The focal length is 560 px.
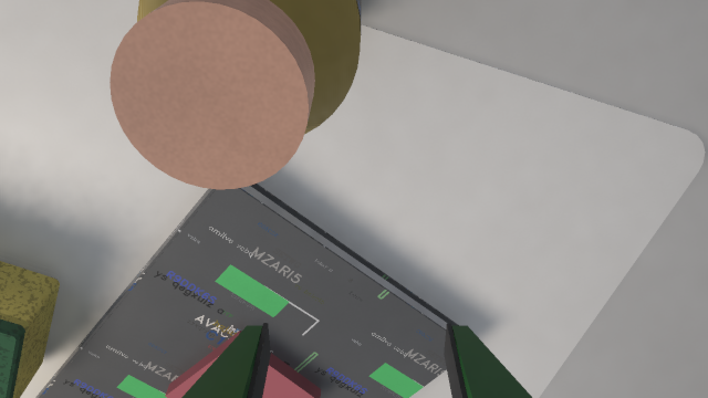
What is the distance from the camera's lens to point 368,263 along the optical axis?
238 millimetres

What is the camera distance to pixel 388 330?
244 mm

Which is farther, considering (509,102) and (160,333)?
(160,333)

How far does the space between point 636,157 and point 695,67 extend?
3.6 centimetres

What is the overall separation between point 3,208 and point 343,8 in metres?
0.189

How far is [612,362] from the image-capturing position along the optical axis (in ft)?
0.876

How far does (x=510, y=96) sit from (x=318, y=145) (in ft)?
0.236

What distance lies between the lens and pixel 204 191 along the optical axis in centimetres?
22.3

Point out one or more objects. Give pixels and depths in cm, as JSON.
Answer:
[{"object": "bottle", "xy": [231, 83], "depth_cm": 8.4}, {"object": "book", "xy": [258, 282], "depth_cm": 23.2}]

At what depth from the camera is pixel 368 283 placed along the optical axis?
0.758 feet

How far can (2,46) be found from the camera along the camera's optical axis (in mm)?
195

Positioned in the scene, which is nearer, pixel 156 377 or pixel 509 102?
pixel 509 102

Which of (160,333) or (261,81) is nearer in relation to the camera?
(261,81)

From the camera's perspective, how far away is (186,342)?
249mm

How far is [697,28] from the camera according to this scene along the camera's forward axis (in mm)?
188

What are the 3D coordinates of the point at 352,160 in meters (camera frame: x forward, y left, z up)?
(0.215, 0.001, 0.015)

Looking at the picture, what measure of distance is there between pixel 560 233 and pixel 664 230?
1.65 inches

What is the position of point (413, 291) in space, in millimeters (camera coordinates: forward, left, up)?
(247, -26, -40)
